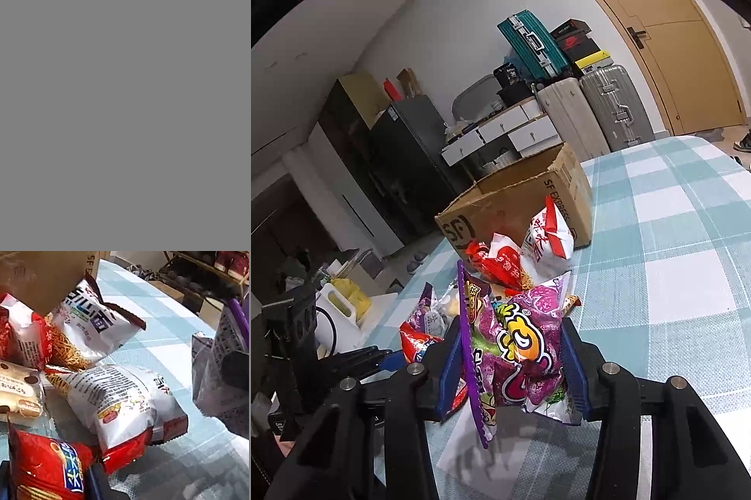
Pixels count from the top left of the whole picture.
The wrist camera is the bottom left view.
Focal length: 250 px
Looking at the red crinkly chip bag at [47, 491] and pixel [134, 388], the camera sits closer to the red crinkly chip bag at [47, 491].
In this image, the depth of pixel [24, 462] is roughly 90 mm.
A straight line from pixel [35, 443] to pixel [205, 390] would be 110 mm long.
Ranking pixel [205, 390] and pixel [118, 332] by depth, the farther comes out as pixel [118, 332].
